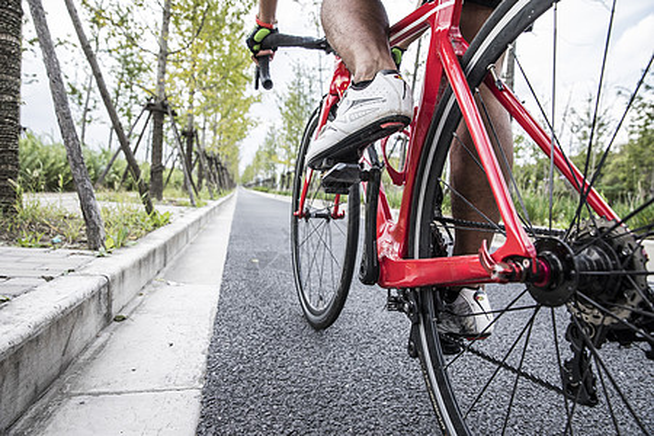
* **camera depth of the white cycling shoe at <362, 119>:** 34.3 in
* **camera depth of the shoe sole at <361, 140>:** 35.7 in
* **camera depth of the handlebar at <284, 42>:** 46.5 in
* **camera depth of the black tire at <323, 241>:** 58.2 in
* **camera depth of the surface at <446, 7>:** 32.5 in
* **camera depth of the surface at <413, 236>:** 35.4 in
